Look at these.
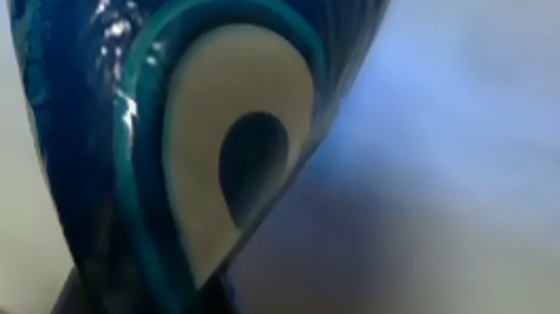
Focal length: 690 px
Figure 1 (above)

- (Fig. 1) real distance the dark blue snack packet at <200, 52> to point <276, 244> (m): 0.122
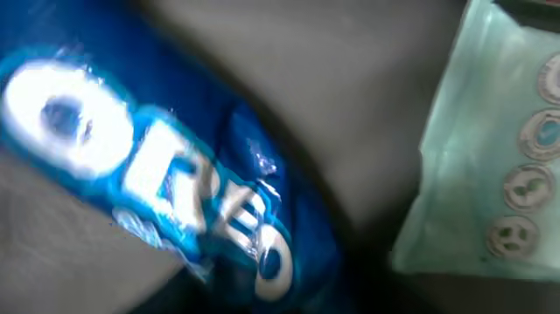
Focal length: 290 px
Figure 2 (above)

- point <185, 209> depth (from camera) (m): 0.073
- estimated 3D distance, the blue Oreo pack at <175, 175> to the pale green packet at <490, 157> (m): 0.096
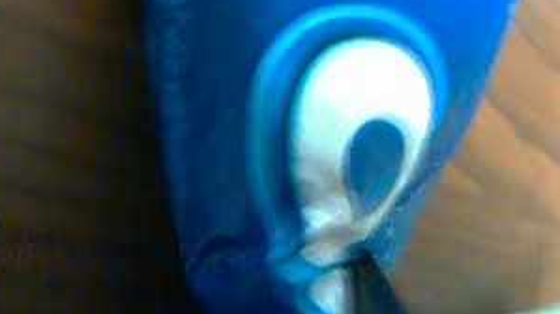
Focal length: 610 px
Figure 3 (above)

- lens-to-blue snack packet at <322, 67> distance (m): 0.070
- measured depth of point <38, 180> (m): 0.078
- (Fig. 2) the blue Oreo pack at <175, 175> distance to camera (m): 0.072
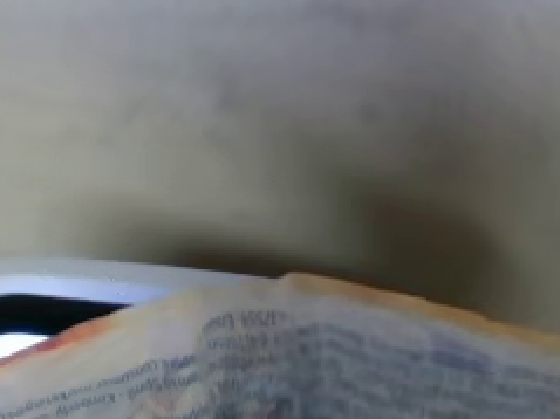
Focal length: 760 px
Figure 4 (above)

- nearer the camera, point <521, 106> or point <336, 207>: point <521, 106>
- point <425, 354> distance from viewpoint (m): 0.069
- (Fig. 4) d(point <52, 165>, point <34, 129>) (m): 0.012
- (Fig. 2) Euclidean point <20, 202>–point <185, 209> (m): 0.064
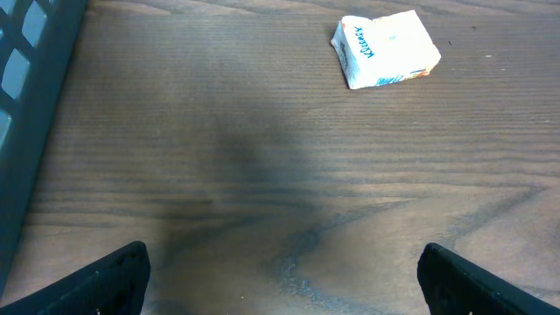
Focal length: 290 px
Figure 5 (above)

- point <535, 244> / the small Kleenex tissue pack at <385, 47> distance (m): 0.175
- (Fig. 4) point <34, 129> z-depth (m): 0.173
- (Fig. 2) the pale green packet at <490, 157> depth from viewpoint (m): 0.091
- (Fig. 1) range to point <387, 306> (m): 0.194
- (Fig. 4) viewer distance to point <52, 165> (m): 0.182
